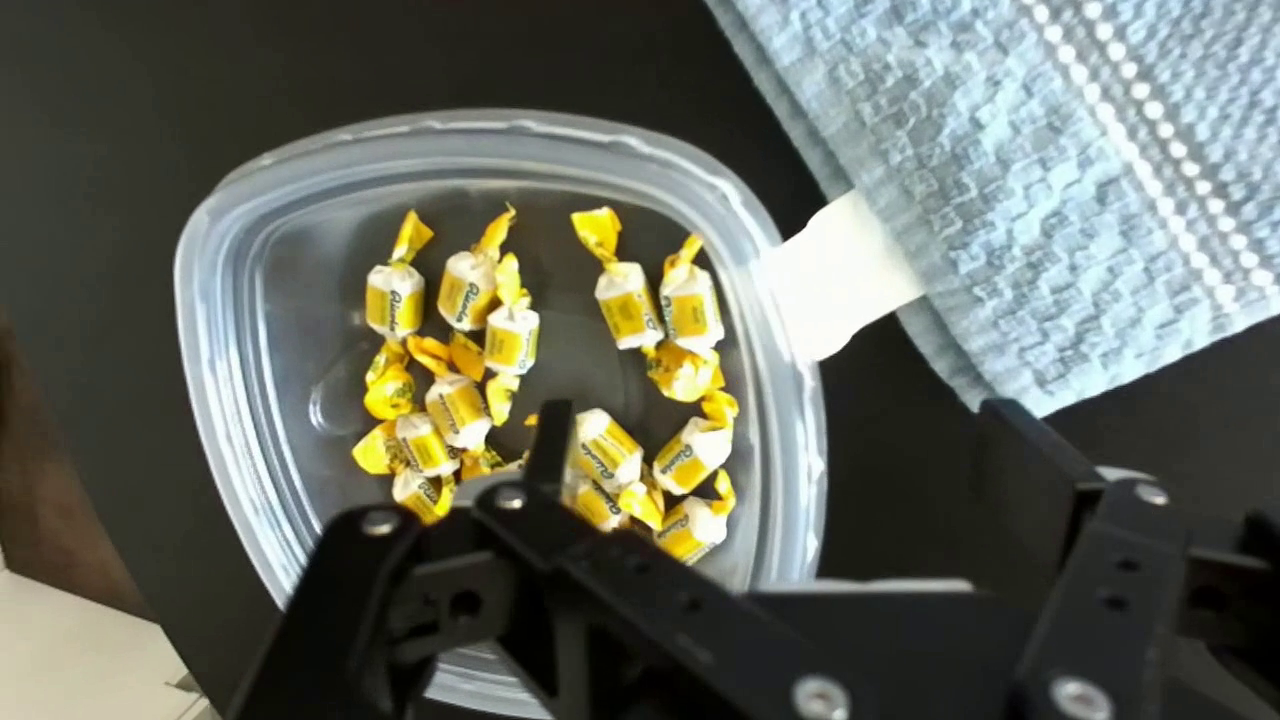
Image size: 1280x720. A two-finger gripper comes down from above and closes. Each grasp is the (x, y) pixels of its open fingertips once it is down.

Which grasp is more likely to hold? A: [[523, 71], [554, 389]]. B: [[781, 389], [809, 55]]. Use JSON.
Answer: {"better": "A", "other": "finger_hits_object"}

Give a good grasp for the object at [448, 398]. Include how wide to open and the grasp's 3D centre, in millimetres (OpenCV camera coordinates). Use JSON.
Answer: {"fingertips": [[362, 102], [552, 368]], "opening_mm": 90, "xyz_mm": [-52, -35, 209]}

